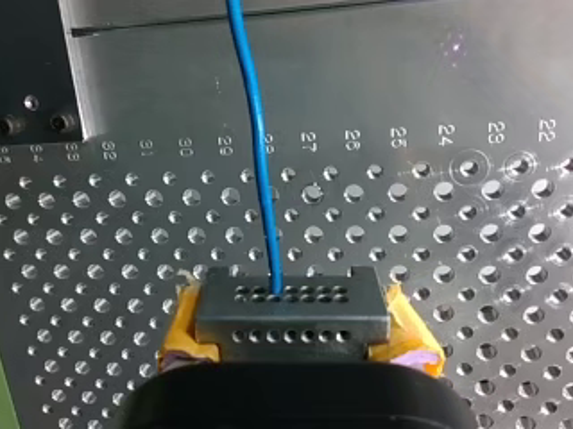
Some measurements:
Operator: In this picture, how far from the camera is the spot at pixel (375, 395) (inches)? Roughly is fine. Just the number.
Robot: 3
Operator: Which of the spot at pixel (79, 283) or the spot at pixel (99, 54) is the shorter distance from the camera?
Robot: spot at pixel (99, 54)
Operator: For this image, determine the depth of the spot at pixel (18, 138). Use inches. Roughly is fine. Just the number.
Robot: 11
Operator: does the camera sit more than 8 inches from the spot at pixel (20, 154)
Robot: Yes
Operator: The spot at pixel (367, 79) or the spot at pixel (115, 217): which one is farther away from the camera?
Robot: spot at pixel (115, 217)
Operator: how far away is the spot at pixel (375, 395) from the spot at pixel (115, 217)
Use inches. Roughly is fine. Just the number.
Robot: 9
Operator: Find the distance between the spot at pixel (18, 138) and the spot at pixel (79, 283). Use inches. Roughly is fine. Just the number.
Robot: 3
